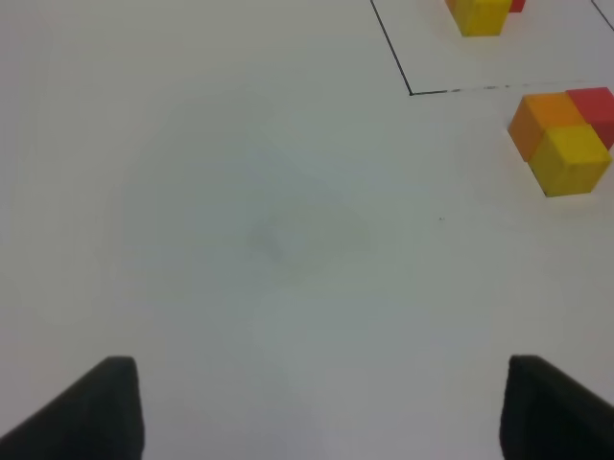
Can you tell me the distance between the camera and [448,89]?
1.763 feet

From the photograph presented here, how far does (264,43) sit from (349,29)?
88mm

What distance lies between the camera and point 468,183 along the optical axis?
47.1 cm

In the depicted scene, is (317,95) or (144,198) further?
(317,95)

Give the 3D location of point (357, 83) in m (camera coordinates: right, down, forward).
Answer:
(0.048, -0.132, 0.538)

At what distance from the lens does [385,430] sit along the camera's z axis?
13.84 inches

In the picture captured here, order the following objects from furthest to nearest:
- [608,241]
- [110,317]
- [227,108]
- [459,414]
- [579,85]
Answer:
[579,85] → [227,108] → [608,241] → [110,317] → [459,414]

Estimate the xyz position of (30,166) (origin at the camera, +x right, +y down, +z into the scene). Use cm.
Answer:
(-21.7, -4.8, 46.5)

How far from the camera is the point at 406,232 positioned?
0.440 meters

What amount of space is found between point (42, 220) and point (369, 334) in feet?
0.829

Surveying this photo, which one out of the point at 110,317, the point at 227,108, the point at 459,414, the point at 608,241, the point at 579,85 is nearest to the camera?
the point at 459,414

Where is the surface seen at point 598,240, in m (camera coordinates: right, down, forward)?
(0.219, 0.010, 0.441)

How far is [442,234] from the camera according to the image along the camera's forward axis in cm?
44.0

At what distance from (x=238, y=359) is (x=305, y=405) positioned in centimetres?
5.2

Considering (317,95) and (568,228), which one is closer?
(568,228)

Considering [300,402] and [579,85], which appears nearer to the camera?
[300,402]

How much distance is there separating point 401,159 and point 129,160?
221mm

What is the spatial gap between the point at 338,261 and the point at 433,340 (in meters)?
0.086

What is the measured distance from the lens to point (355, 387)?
14.43 inches

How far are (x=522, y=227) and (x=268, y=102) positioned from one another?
239 mm

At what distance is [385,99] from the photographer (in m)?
0.527

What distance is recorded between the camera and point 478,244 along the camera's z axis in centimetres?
43.5

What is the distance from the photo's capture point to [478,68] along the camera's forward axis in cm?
55.6
